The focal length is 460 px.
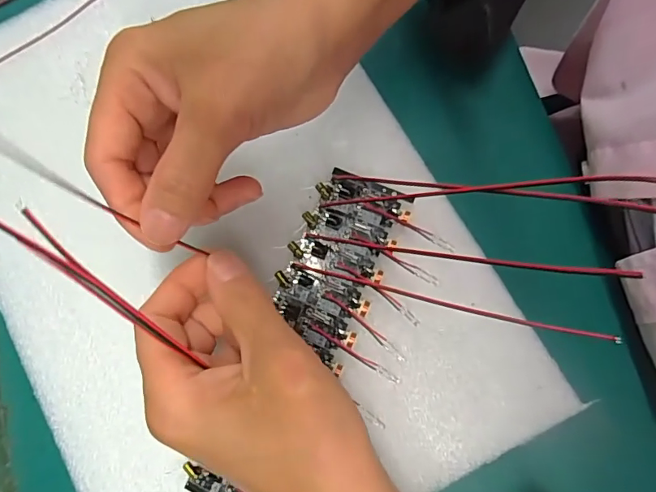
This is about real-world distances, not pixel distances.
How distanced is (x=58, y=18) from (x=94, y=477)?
24.0 cm

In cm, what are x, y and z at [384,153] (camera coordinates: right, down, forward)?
(2.7, -4.6, 24.1)

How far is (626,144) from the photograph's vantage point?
8.37 inches

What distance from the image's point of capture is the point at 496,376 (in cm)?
21.7

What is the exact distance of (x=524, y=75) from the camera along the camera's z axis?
0.856 feet

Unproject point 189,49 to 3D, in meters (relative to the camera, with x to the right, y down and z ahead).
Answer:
(-0.044, -0.061, 0.144)

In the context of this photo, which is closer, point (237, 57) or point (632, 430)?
point (237, 57)

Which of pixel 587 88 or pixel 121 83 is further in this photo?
pixel 587 88

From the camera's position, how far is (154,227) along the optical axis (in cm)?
15.1

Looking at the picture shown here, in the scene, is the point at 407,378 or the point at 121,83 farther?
the point at 407,378

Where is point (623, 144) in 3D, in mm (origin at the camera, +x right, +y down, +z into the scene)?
(122, -41, 214)

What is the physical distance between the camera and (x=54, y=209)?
22.1cm

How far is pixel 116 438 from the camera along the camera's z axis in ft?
0.653

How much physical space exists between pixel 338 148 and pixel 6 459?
0.226 meters

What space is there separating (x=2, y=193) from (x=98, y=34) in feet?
0.329

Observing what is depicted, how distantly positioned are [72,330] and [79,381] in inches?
0.98

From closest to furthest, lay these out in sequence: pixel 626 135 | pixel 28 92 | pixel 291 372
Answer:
pixel 291 372 → pixel 626 135 → pixel 28 92

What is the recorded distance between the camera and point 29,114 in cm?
23.4

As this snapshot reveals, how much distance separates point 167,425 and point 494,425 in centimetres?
14.8

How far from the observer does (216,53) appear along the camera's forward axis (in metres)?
0.142

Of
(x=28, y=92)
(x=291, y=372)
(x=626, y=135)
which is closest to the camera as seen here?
(x=291, y=372)

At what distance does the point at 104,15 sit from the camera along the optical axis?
0.249 meters

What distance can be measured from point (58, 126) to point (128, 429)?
159mm
